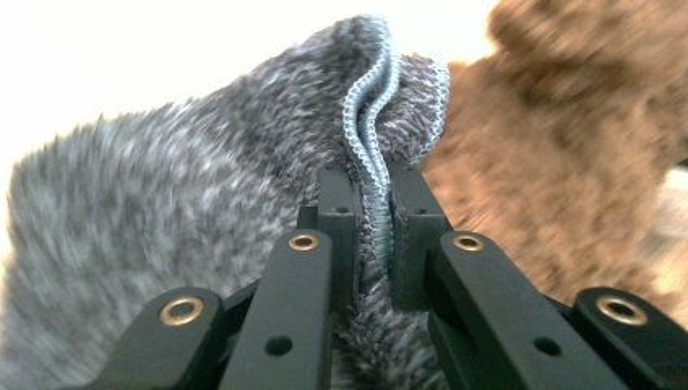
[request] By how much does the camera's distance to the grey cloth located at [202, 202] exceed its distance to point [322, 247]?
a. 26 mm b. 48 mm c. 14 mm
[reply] b
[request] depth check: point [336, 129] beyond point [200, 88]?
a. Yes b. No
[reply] b
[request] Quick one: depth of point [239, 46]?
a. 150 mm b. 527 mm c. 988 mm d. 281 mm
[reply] d
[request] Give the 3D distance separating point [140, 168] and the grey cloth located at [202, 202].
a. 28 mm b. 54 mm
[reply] a
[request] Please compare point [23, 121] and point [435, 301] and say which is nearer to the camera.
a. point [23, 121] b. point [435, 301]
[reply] b
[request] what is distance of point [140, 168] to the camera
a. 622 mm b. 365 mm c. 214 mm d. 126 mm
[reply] d
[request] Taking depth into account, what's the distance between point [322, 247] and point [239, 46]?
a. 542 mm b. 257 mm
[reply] b
